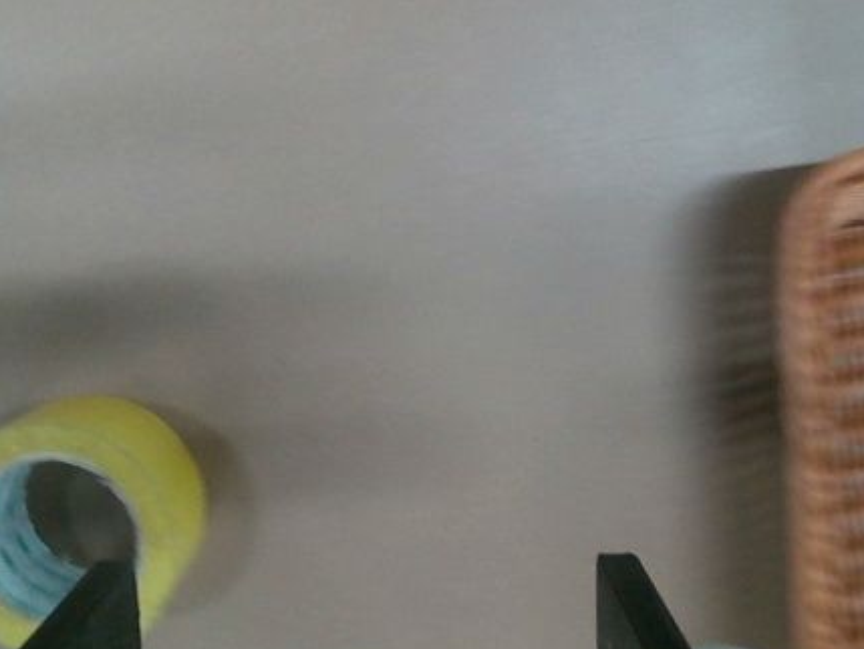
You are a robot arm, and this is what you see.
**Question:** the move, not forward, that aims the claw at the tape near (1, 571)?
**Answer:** 6.4 inches left; 3.0 inches down

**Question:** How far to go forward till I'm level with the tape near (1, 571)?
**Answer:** ~6.0 inches

